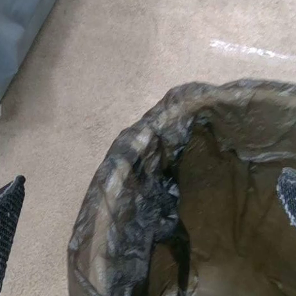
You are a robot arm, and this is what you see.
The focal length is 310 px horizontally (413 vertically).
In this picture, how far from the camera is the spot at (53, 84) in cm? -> Along the camera's viewing axis, the spot at (53, 84) is 65.0cm out.
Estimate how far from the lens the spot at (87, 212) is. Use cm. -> The distance between the camera and the spot at (87, 212) comes out to 20.9cm.
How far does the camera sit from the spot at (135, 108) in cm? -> The picture puts the spot at (135, 108) at a depth of 62.5cm.
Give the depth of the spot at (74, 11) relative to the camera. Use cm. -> From where the picture was taken, the spot at (74, 11) is about 77.4cm away.
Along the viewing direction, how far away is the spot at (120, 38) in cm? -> The spot at (120, 38) sits 73.2cm from the camera.
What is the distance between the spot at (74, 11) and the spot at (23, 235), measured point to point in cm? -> The Euclidean distance from the spot at (74, 11) to the spot at (23, 235) measures 46.2cm.
